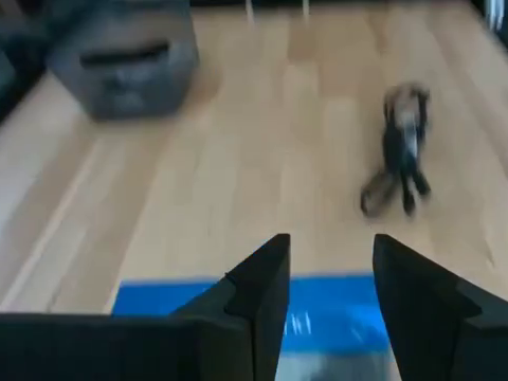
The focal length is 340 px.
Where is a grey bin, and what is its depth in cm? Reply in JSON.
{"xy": [127, 31], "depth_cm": 57.7}
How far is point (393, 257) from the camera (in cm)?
8.8
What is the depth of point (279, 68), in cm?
52.7
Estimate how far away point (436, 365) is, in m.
0.066
